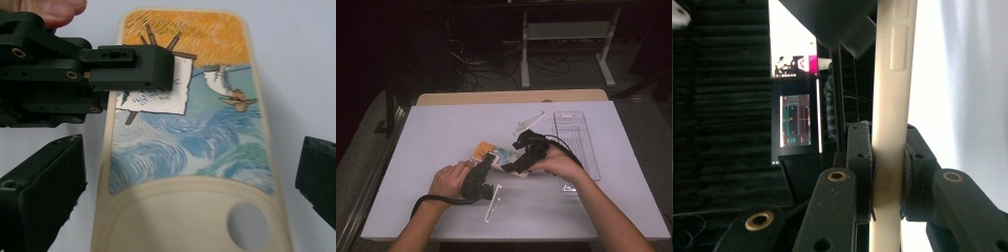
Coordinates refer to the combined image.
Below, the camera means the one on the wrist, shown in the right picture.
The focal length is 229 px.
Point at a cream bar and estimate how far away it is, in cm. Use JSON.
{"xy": [892, 79], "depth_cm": 8.2}
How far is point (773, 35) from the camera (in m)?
1.65
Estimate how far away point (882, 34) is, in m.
0.08
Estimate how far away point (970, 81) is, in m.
0.19
